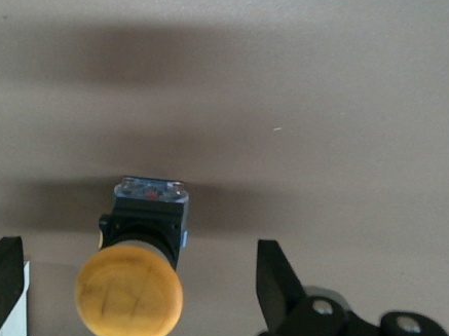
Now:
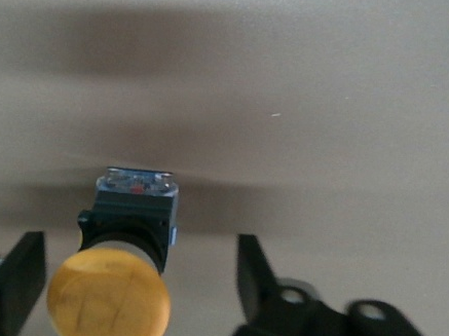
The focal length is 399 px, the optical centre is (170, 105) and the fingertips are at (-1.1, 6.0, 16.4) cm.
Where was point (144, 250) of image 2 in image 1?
[159, 249]
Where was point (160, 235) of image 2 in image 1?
[173, 237]
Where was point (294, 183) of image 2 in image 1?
[297, 190]
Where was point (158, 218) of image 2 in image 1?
[171, 222]
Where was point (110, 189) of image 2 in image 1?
[127, 196]
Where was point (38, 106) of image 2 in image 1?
[57, 118]
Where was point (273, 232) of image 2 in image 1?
[279, 234]
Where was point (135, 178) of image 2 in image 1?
[149, 186]
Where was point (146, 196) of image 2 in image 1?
[159, 202]
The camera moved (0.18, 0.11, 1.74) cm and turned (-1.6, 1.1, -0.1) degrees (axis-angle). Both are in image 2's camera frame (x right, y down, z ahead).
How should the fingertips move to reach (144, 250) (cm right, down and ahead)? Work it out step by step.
Match in image 1: (159, 249)
Lens distortion: small, but the parallax is too slight for a reliable depth
Depth by eye ~ 13.2 cm
Right of the camera = (x - centre x) * depth / focal length = (144 - 170) * 13.2 / 399 = -0.9 cm
Down from the camera = (y - centre y) * depth / focal length = (250 - 105) * 13.2 / 399 = 4.8 cm
Offset = (right, down, depth) - fingertips = (-0.9, 4.8, 13.2) - (-1.1, 6.0, 16.4) = (0.2, -1.2, -3.2) cm
If I closed now, would that point be between the fingertips? maybe
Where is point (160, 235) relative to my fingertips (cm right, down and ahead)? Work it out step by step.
Match in image 1: (173, 237)
Lens distortion: small
Without the rotation = (173, 237) rotated by (1.6, -1.1, 0.1) degrees = (165, 225)
Parallax in y = 225 - 235 = -10 px
Pixels from centre = 225 - 105 = 120 px
Depth = (focal length * move down - pixels from centre * move ahead) / parallax = (399 * 0.11 - 120 * 1.74) / (-10) = (43.89 - 208.8) / (-10) = -164.91 / (-10) = 16.5 cm
Right of the camera = (x - centre x) * depth / focal length = (160 - 170) * 16.5 / 399 = -0.4 cm
Down from the camera = (y - centre y) * depth / focal length = (235 - 105) * 16.5 / 399 = 5.4 cm
Offset = (right, down, depth) - fingertips = (-0.4, 5.4, 16.5) - (-1.1, 6.0, 16.4) = (0.7, -0.6, 0.1) cm
If I closed now, would that point be between the fingertips? yes
